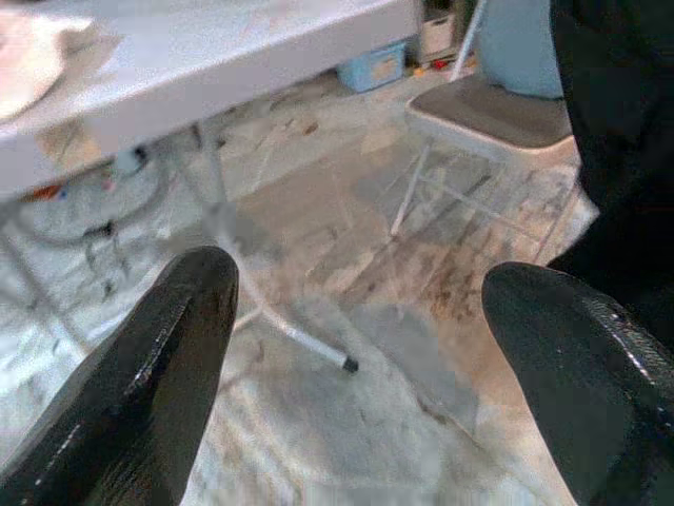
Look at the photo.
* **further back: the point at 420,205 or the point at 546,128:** point at 420,205
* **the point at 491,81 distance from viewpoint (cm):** 96
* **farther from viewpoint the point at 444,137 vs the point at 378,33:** point at 444,137
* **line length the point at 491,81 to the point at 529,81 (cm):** 9
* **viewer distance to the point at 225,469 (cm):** 81
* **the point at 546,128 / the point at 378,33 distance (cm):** 49
